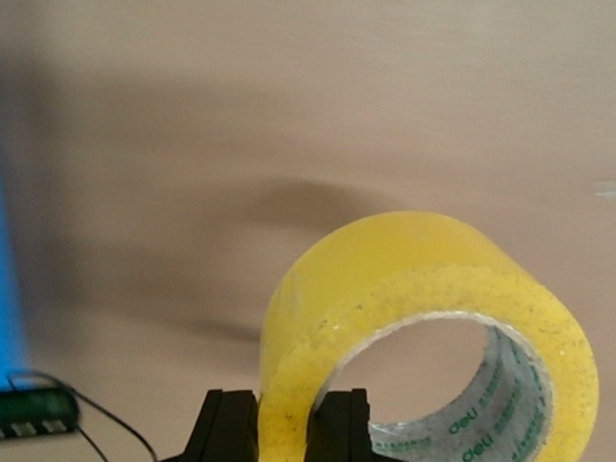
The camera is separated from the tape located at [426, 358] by 31.4 centimeters.
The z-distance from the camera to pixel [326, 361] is 14.3 centimeters.
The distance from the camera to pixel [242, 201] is 27.4 centimeters.
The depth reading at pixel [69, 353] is 29.9 centimeters.
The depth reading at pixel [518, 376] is 17.4 centimeters.
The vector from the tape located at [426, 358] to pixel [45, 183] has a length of 23.6 centimeters.
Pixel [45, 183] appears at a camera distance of 26.4 centimeters.
